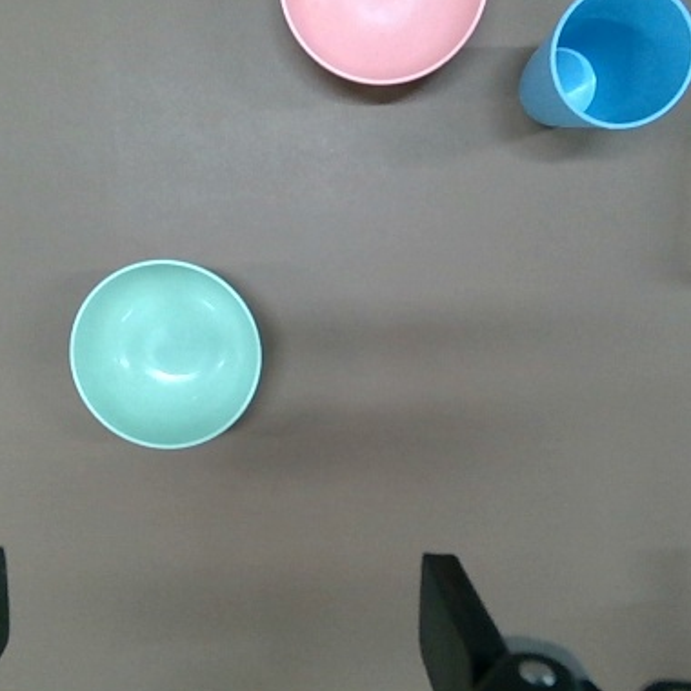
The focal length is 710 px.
What does the green bowl measure across? -> 13.7 cm.
Please report the distance between the lens and the green bowl. -> 54.2 cm.
